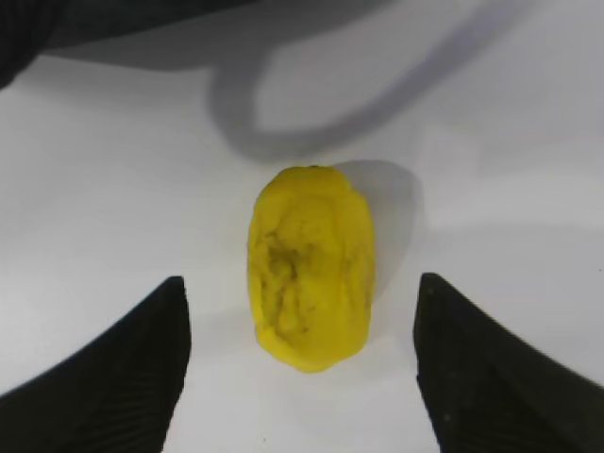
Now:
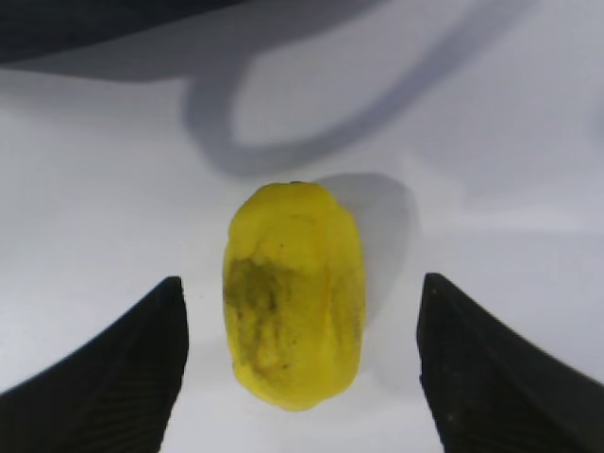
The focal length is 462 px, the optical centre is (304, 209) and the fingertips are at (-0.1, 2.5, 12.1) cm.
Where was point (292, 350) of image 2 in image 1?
[311, 316]
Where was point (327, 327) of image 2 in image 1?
[342, 296]
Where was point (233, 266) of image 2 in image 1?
[258, 239]
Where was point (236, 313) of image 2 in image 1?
[260, 282]
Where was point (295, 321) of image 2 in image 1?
[314, 289]
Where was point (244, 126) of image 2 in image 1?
[264, 115]
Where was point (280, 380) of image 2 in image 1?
[300, 343]
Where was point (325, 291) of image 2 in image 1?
[340, 263]
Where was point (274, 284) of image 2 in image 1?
[295, 256]
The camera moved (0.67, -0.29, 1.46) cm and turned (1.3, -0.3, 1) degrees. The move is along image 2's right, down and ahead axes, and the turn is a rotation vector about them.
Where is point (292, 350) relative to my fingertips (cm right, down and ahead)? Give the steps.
Match in image 1: (311, 316)
Lens distortion: small
Corrected for the turn = (311, 316) rotated by (-1.3, 0.3, -1) degrees = (315, 327)
Parallax in x = 315 - 292 = 23 px
Pixels from centre = 315 - 304 = 11 px
Depth = (focal length * move right - pixels from centre * move ahead) / parallax = (462 * 0.67 - 11 * 1.46) / 23 = (309.54 - 16.06) / 23 = 293.48 / 23 = 12.8 cm
Right of the camera = (x - centre x) * depth / focal length = (292 - 304) * 12.8 / 462 = -0.3 cm
Down from the camera = (y - centre y) * depth / focal length = (350 - 209) * 12.8 / 462 = 3.9 cm
Offset = (right, down, depth) - fingertips = (-0.3, 3.9, 12.8) - (-0.1, 2.5, 12.1) = (-0.2, 1.4, 0.7) cm
Between the fingers? maybe
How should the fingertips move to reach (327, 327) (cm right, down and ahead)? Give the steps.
Match in image 1: (342, 296)
Lens distortion: small
Corrected for the turn = (342, 296) rotated by (-1.3, 0.3, -1) degrees = (346, 306)
Parallax in y = 306 - 327 = -21 px
Pixels from centre = 306 - 209 = 97 px
Depth = (focal length * move down - pixels from centre * move ahead) / parallax = (462 * (-0.29) - 97 * 1.46) / (-21) = (-133.98 - 141.62) / (-21) = -275.6 / (-21) = 13.1 cm
Right of the camera = (x - centre x) * depth / focal length = (327 - 304) * 13.1 / 462 = 0.7 cm
Down from the camera = (y - centre y) * depth / focal length = (327 - 209) * 13.1 / 462 = 3.3 cm
Offset = (right, down, depth) - fingertips = (0.7, 3.3, 13.1) - (-0.1, 2.5, 12.1) = (0.8, 0.8, 1.0) cm
Between the fingers? maybe
